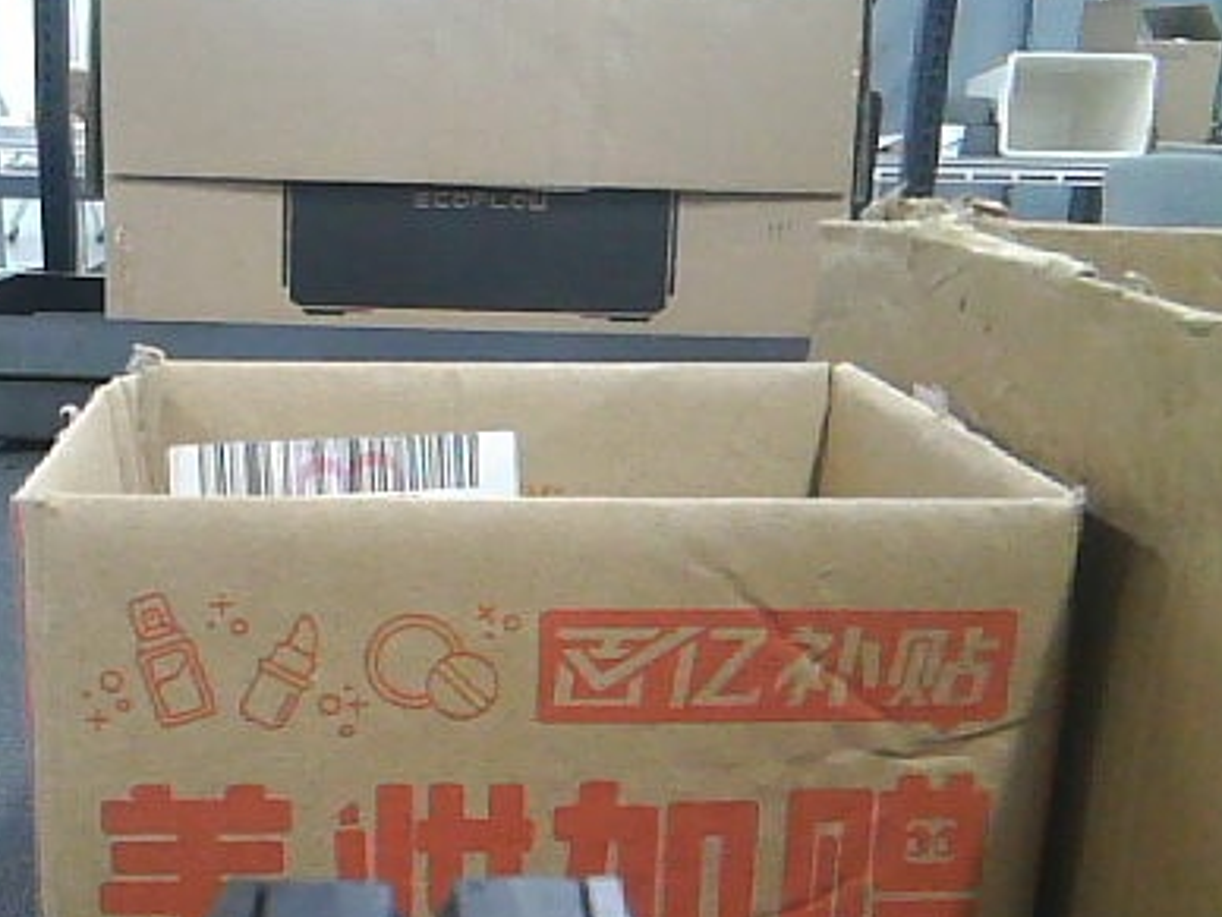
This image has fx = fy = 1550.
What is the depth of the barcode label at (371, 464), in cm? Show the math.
True span ≈ 9.2 cm
Edge pixels: (171, 464), (514, 464)
Apparent span = 514 - 171 = 343 px
Depth = focal length · true span / apparent span = 1550 · 9.2 / 343 = 41.6 cm
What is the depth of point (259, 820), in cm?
30.5
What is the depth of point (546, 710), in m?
0.297
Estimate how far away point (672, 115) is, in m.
0.927
